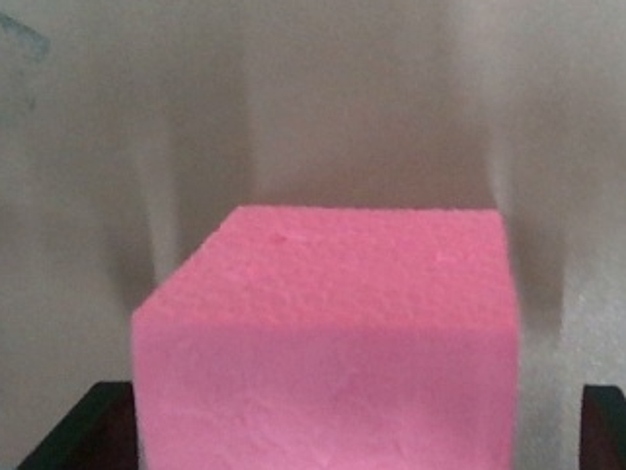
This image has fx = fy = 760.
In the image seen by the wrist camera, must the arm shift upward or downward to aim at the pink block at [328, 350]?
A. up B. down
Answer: A. up
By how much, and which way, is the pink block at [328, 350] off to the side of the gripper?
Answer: left by 0.1cm
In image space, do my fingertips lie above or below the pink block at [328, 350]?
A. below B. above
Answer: A. below
